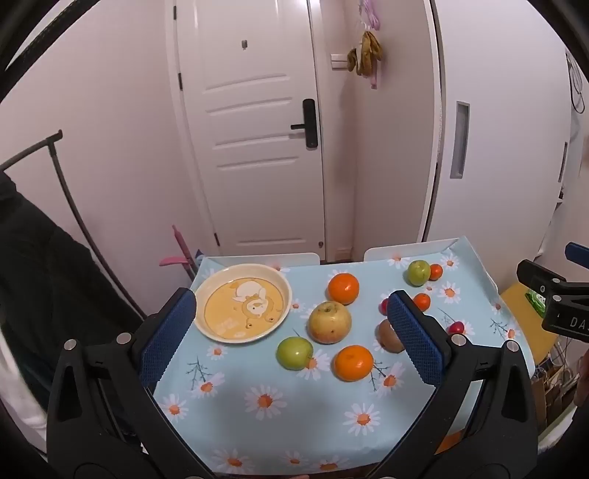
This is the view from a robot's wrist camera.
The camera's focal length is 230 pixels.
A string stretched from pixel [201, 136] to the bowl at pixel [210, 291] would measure 103 centimetres.
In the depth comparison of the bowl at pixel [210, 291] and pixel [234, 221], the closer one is the bowl at pixel [210, 291].
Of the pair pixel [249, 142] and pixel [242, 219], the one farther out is pixel [242, 219].
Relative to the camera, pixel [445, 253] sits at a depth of 48 centimetres.
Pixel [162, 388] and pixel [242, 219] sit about 125 centimetres from each other.
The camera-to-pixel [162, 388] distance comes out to 25 centimetres.
